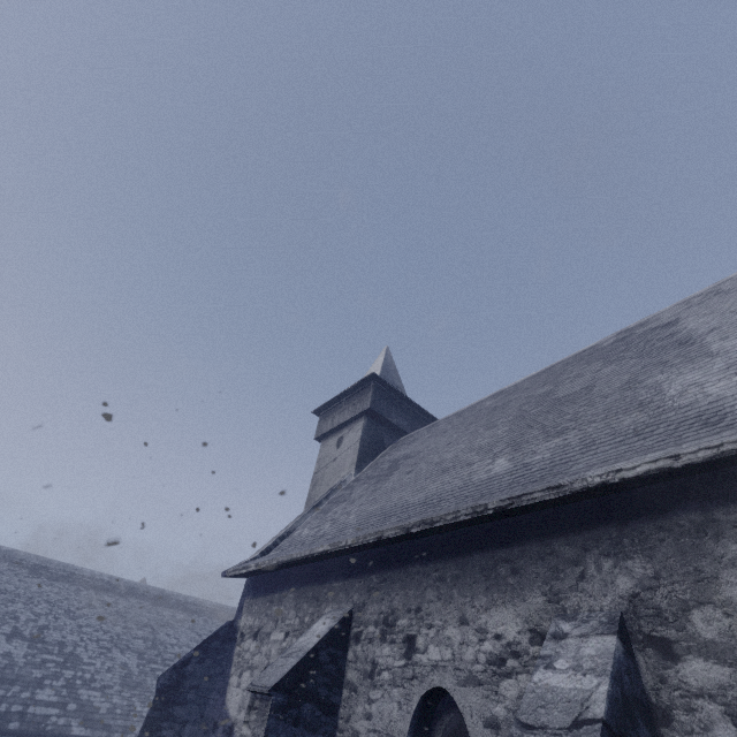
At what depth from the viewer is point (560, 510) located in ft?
15.1

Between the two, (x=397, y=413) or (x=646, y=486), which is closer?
(x=646, y=486)

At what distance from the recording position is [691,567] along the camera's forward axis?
3418 mm

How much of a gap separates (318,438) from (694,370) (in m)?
13.9

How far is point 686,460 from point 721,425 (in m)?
0.73

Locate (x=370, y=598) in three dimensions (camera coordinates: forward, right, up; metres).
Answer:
(6.22, 0.03, -3.88)

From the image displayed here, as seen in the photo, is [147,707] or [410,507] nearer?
[410,507]

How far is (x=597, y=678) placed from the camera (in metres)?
3.01

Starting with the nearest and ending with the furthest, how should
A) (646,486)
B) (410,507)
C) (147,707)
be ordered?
(646,486) < (410,507) < (147,707)

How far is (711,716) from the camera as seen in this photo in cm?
288

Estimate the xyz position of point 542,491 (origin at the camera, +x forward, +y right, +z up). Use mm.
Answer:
(4355, 2062, -1450)

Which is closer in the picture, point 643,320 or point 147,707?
point 643,320

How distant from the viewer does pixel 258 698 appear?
5262mm

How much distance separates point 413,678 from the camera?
4891 mm

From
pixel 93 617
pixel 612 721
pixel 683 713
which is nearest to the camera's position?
pixel 612 721

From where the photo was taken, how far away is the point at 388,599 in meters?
5.91

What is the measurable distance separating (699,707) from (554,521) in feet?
6.08

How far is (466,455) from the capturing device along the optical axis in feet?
26.1

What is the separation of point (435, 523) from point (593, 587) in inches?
78.5

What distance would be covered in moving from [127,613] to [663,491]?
27.3 m

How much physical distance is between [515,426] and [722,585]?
470 cm

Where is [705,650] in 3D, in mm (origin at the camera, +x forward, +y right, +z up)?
(3088, 2823, -2359)

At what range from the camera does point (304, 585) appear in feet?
25.6
